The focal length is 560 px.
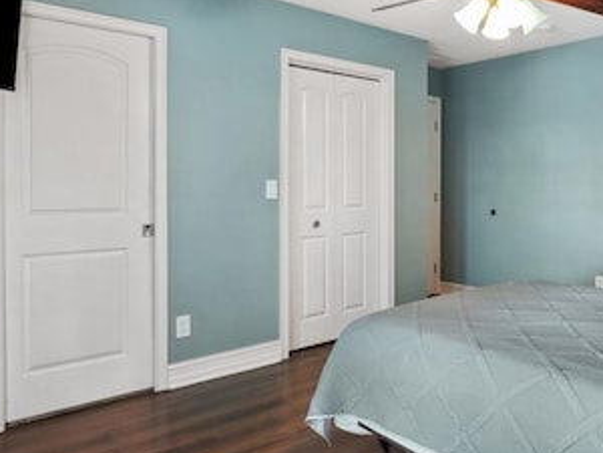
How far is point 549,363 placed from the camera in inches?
67.7

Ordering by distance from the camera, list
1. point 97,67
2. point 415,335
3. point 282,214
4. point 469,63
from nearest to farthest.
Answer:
point 415,335 < point 97,67 < point 282,214 < point 469,63

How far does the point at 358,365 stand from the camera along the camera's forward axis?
233 cm

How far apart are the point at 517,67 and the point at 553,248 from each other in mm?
1693

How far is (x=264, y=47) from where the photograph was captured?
3.76 meters

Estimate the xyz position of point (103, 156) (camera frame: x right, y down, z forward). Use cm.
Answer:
(-103, -39, 331)

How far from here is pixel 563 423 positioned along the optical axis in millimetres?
1569

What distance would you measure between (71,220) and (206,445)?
1.36 meters

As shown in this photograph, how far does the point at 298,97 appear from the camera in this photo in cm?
399

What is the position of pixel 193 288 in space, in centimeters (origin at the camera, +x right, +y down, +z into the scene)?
(-61, 36, 364)

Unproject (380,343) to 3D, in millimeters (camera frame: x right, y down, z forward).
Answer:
(329, 462, 2276)

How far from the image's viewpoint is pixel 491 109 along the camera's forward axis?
16.8ft

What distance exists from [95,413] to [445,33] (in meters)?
3.46

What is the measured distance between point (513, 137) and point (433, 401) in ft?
11.9

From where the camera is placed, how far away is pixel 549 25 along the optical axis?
3924mm

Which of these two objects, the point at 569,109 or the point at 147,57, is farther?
the point at 569,109

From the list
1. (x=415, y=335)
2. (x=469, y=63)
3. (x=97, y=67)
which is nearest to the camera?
(x=415, y=335)

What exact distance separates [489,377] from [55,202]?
2.40m

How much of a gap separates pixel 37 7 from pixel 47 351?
173cm

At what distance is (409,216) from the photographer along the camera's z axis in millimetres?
4634

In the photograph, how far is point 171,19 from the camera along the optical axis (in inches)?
135

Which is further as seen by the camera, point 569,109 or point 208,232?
point 569,109
